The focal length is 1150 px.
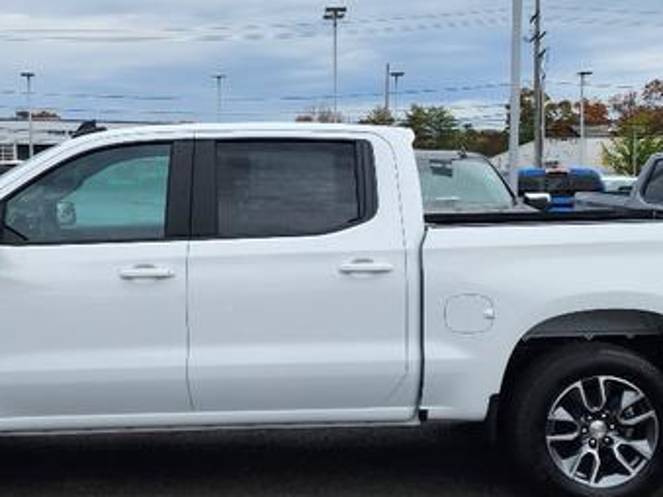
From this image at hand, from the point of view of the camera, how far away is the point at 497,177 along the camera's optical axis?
12185mm

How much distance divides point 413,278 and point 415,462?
159 cm

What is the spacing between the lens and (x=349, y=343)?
5.45 meters

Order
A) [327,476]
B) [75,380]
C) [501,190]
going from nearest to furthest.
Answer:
[75,380], [327,476], [501,190]

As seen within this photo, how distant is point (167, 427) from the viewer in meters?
5.45

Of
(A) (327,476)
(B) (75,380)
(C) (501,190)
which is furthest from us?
(C) (501,190)

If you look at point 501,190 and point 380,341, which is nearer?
point 380,341

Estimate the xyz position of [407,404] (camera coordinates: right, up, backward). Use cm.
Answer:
(36, -75, -556)

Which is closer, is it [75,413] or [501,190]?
[75,413]

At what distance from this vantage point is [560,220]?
5.79 meters

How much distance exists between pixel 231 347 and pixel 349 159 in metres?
1.10

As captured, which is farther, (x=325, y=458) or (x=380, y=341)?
(x=325, y=458)

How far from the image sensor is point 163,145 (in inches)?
220

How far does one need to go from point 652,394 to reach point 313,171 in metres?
1.93

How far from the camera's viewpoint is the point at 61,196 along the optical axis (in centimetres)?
543

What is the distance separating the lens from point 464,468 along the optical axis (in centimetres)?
651

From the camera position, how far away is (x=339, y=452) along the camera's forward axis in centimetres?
682

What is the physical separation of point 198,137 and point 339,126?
28.2 inches

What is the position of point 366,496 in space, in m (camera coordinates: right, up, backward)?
(0.18, -1.27, -5.90)

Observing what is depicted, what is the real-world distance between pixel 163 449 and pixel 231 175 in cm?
206

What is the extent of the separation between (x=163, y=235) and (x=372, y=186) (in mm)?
1043

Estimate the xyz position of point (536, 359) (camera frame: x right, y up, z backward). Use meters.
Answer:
(0.99, -0.54, -5.68)

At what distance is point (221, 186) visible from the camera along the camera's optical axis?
555 centimetres
